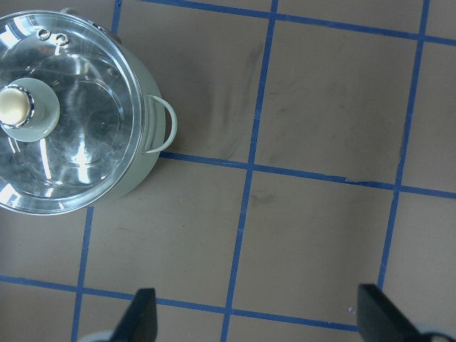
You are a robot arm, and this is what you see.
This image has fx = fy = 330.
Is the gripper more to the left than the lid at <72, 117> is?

nope

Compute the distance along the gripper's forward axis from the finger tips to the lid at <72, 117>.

That'd be 0.238m.

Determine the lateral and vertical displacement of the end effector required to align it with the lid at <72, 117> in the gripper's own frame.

Move 0.198m left and 0.100m up.

